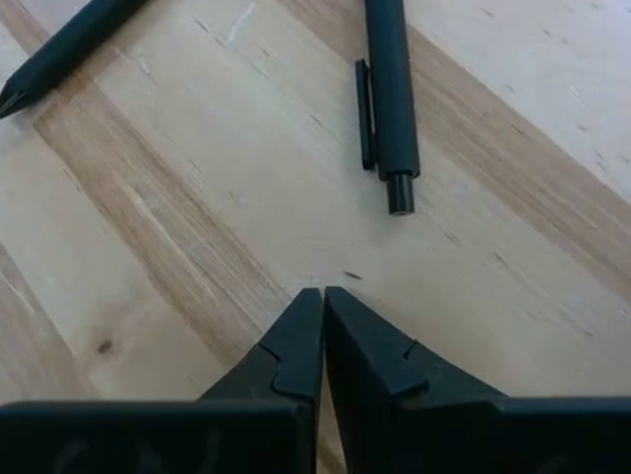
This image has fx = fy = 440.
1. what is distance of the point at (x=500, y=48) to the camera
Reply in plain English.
From where the picture was taken, the point at (x=500, y=48) is about 11.6 cm away.
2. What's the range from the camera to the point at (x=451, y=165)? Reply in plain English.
The image puts the point at (x=451, y=165) at a depth of 11.3 cm.
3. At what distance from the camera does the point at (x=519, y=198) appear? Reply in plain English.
Seen from the camera, the point at (x=519, y=198) lies at a depth of 10.9 cm.
